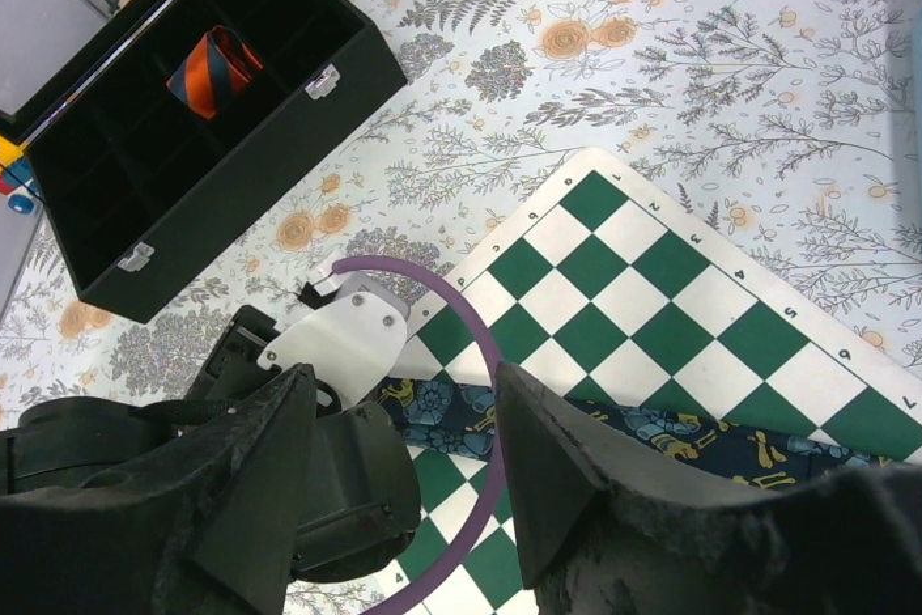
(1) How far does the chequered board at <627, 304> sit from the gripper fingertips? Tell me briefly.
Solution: Approximately 28.5 cm.
